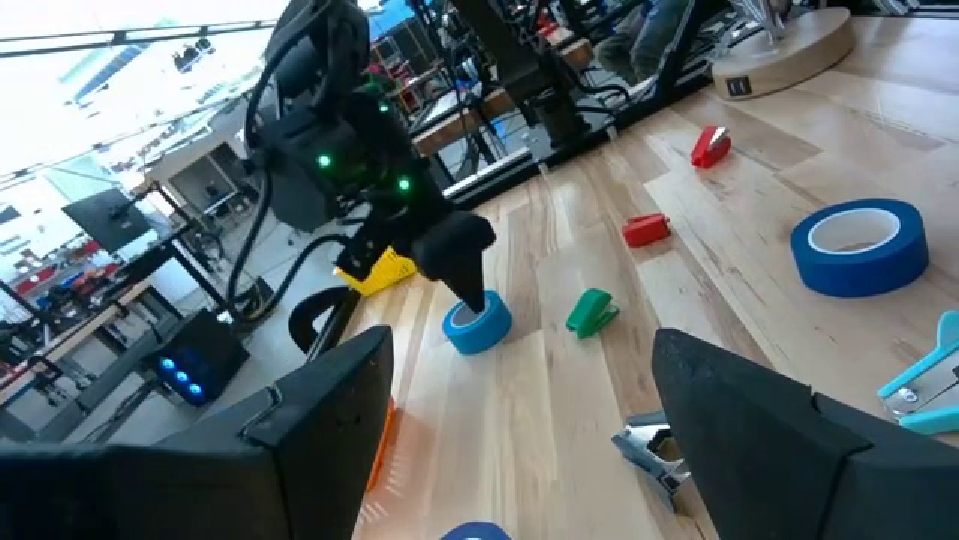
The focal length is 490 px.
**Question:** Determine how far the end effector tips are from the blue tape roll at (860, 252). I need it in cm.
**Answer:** Around 24.0 centimeters to the blue tape roll at (860, 252).

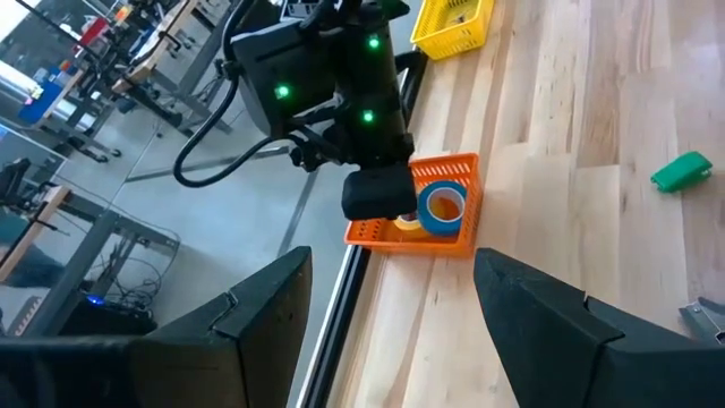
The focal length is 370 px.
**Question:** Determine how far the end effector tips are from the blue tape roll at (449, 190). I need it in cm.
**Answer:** Around 31.8 centimeters to the blue tape roll at (449, 190).

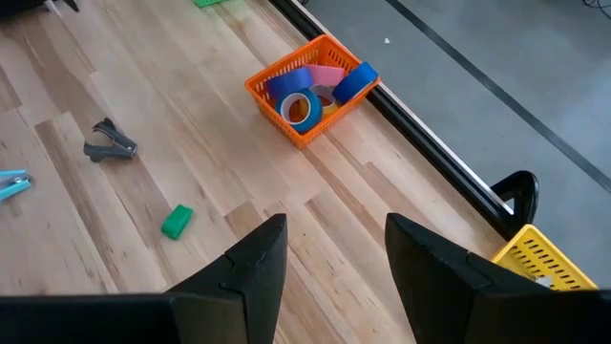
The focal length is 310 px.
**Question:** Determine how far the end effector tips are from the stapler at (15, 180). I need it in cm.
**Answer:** Around 43.3 centimeters to the stapler at (15, 180).

